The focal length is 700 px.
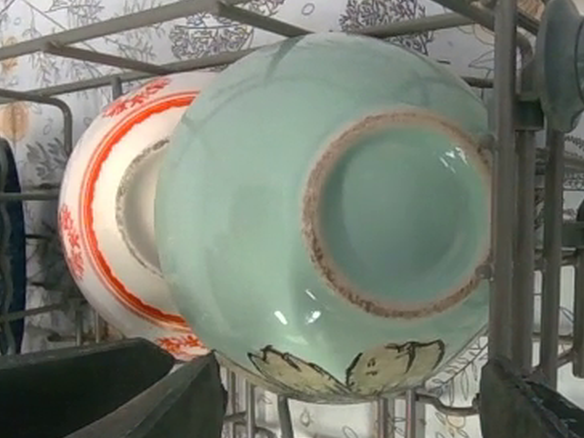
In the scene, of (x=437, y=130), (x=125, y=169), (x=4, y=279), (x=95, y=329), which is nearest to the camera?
(x=437, y=130)

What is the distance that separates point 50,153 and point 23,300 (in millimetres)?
87

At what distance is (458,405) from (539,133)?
0.114 m

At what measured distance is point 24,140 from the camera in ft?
1.443

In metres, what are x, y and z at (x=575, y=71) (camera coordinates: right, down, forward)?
(0.059, -0.030, 0.142)

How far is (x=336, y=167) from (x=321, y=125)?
0.013 metres

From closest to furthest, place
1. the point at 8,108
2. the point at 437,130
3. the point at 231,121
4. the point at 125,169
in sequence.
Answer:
the point at 437,130 → the point at 231,121 → the point at 125,169 → the point at 8,108

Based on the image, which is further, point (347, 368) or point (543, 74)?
point (347, 368)

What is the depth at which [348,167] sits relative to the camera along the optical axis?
0.168 m

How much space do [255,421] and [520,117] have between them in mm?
216

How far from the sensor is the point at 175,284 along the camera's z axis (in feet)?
0.654

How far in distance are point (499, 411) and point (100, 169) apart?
162mm

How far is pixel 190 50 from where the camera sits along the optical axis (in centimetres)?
34.7

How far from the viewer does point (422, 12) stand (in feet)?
0.873

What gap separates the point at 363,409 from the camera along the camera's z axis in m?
0.283

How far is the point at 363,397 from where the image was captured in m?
0.197

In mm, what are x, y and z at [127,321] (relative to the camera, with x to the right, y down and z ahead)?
(-57, 36, 246)

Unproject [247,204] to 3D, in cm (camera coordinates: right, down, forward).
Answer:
(-1.1, -0.3, 18.0)

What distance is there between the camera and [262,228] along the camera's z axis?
17.6cm

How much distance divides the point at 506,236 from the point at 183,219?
89mm

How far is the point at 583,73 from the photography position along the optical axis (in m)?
0.141

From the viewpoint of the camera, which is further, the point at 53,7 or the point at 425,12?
the point at 53,7

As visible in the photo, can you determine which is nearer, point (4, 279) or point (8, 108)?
point (4, 279)
